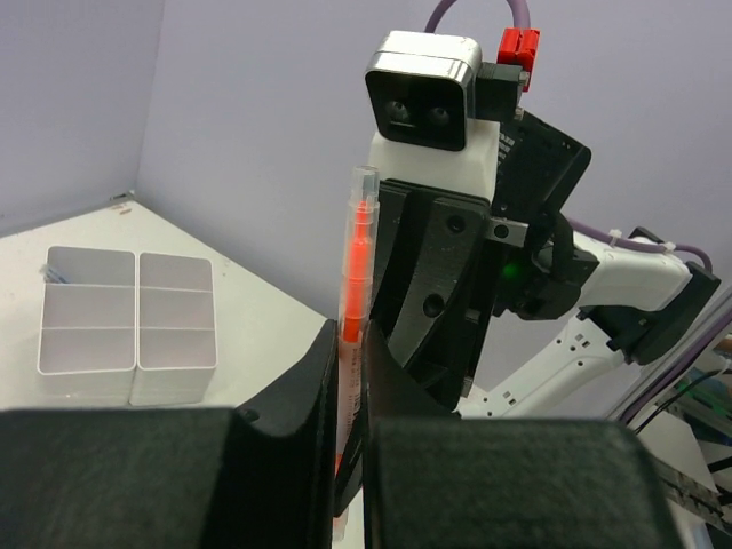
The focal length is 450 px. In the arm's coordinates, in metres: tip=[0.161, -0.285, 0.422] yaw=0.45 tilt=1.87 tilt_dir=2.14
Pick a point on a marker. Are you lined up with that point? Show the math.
Marker: at (358, 275)
Going straight down, the gripper lands at: (348, 351)
Offset right in the picture: about -0.008 m, ignoring height (the point only appears right of the landing spot because of the viewpoint)
Offset up in the picture: about -0.001 m
Picture right, in the arm's axes = (cos(yaw), sin(yaw)) = (cos(0.45), sin(0.45)) = (0.900, 0.435)
Picture up, in the arm's axes = (-sin(yaw), cos(yaw)) = (-0.435, 0.900)
Move = offset right * picture right + offset up * picture up = -0.008 * (0.900, 0.435) + (-0.001) * (-0.435, 0.900) = (-0.007, -0.004) m
Goal = tip + move = (0.161, -0.285) + (-0.007, -0.004) = (0.154, -0.289) m
Distance to move = sqrt((-0.007)^2 + (-0.004)^2) = 0.008 m
Lined up (within 0.02 m)? 0.008 < 0.02, so yes
